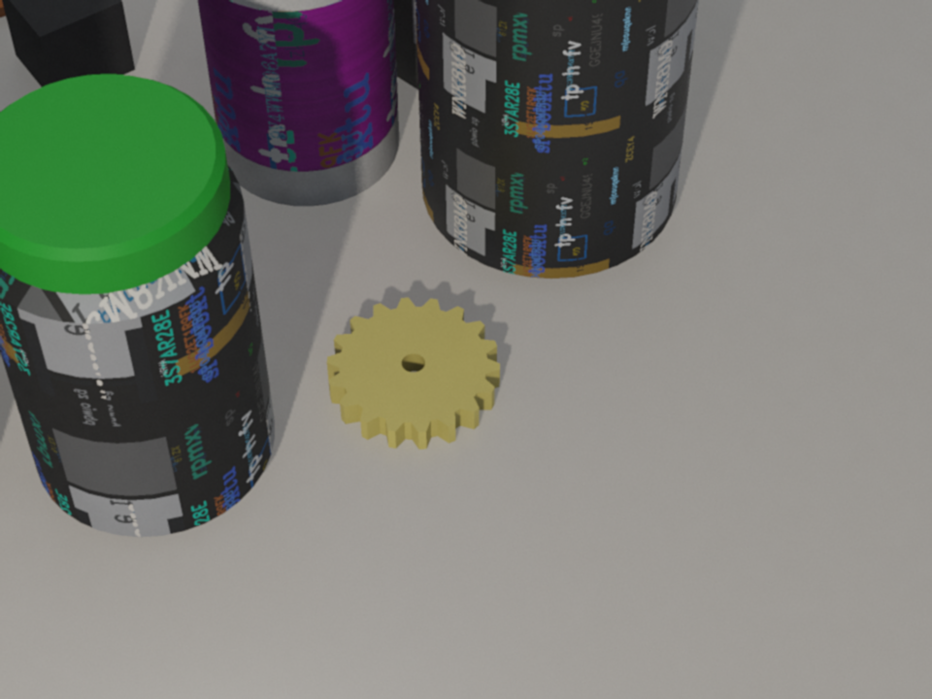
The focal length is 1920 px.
**Question:** Depth reading at the jar @ [130, 306]?
A. 0.431 m
B. 0.771 m
**Answer:** A

**Question:** camera to the block @ [69, 38] distance pls
A. 0.230 m
B. 0.143 m
C. 0.369 m
D. 0.593 m
**Answer:** D

**Question:** What is the direct line distance between the gear @ [423, 394] and the jar @ [130, 306]?
A. 0.115 m
B. 0.230 m
**Answer:** A

**Question:** Checking: how far is the gear @ [423, 394] from my camera right now?
A. 0.524 m
B. 0.786 m
C. 1.180 m
D. 0.349 m
**Answer:** A

